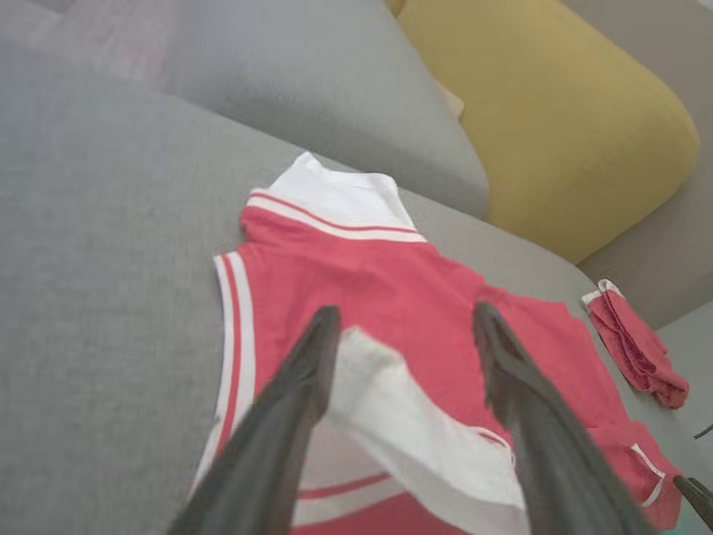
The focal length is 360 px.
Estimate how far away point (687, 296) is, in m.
0.848
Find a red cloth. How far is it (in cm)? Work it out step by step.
Location: (636, 348)
Opposite edges: (598, 291), (676, 408)
Apparent span = √((676 − 598)² + (408 − 291)²) = 141 px
Actual span ≈ 19.2 cm
Depth = focal length × actual span / apparent span = 360 × 19.2 / 141 = 49.0 cm
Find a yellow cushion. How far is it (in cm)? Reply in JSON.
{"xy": [577, 123], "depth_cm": 70.1}
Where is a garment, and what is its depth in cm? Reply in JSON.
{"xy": [336, 250], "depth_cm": 25.3}
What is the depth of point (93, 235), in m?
0.173
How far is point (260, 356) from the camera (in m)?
0.182
